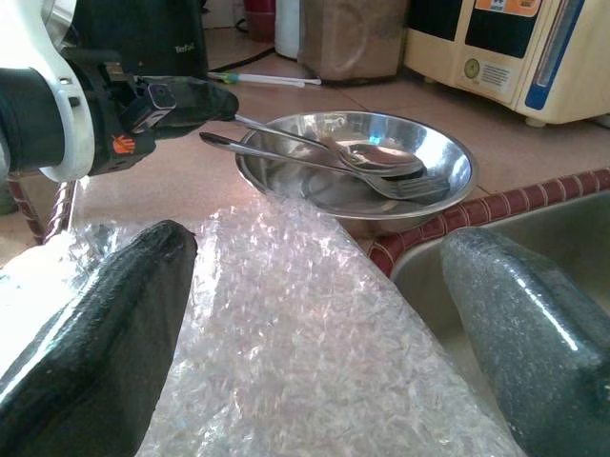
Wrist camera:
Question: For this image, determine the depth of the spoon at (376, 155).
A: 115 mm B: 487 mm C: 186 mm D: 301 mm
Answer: D

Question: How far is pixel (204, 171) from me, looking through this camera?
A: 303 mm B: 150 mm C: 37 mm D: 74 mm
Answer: A

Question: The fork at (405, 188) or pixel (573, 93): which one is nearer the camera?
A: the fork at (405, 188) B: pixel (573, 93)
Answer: A

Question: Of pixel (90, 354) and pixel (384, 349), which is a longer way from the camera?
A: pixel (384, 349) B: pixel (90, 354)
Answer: A

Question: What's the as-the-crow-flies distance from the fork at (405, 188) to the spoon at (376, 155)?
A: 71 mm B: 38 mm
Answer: B

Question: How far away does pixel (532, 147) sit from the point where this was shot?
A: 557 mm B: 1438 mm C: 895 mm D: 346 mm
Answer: D

